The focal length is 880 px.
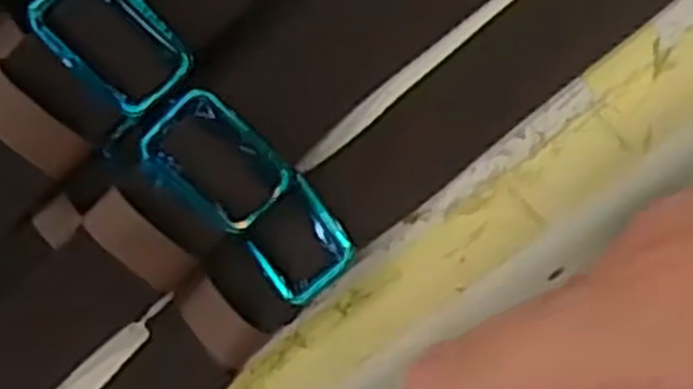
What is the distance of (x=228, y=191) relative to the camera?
30.0 centimetres

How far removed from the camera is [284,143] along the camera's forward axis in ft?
1.024

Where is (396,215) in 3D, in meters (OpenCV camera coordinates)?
(0.019, 0.008, 0.319)

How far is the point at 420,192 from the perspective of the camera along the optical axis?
31.7 centimetres

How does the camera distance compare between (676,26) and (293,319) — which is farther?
(293,319)

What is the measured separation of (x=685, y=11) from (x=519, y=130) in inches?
2.67

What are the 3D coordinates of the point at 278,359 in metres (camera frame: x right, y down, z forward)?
(-0.023, 0.061, 0.328)

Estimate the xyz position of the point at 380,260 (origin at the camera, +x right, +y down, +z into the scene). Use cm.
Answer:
(1.3, 2.3, 31.7)

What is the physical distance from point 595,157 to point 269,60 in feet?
0.373

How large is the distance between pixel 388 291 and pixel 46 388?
5.67 inches

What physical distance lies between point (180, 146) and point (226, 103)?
0.79 inches

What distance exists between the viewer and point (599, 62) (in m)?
0.292

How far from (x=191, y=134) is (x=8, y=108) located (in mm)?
56

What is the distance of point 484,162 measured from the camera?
0.304 m

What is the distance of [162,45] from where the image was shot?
293 mm

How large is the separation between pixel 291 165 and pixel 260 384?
3.27 inches

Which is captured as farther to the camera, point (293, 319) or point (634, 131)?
point (293, 319)

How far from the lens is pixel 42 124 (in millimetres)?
308

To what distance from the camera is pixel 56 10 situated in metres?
0.289

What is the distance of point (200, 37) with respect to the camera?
0.975 feet
